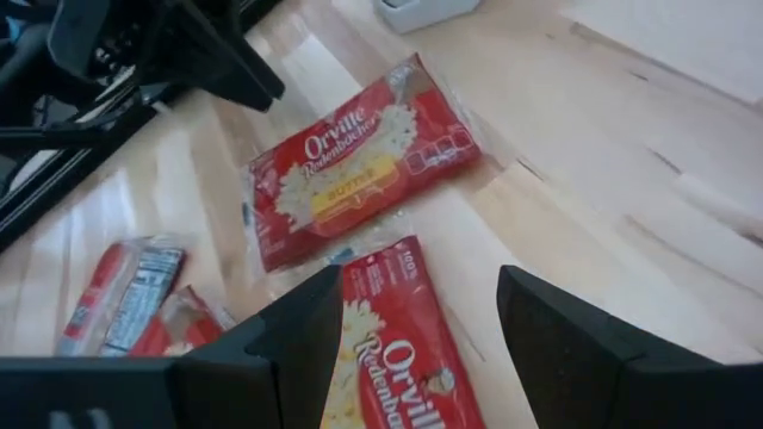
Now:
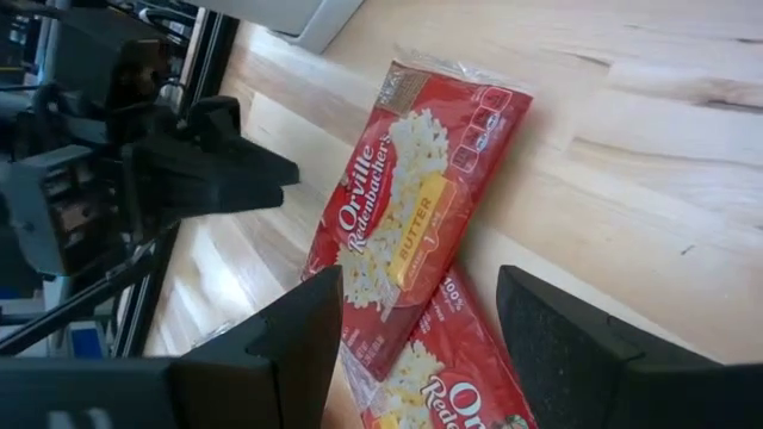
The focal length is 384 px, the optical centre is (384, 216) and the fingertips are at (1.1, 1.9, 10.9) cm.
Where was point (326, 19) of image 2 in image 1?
[429, 7]
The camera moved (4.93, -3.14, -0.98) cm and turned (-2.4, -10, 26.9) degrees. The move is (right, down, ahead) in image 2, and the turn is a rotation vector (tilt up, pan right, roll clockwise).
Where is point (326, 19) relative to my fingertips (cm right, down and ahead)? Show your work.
In image 1: (429, 7)
Lens distortion: small
With the camera's turn undone = (429, 7) rotated by (2.4, 10, -26.9) degrees = (389, -30)
Shift in x = 389 − 326 = 63 px
Pixels from centre = 389 − 384 = 5 px
Depth = (focal length × move right − pixels from centre × move ahead) / shift = (384 × 4.93 − 5 × (-0.98)) / 63 = (1893.12 − (-4.9)) / 63 = 1898.02 / 63 = 30.1 cm
Right of the camera = (x − centre x) × depth / focal length = (326 − 384) × 30.1 / 384 = -4.5 cm
Down from the camera = (y − centre y) × depth / focal length = (19 − 216) × 30.1 / 384 = -15.4 cm
From the fingertips = (right, down, depth) − fingertips = (-4.5, -15.4, 30.1) − (1.1, 1.9, 10.9) = (-5.6, -17.3, 19.2) cm
Would the fingertips close on that exact spot? no
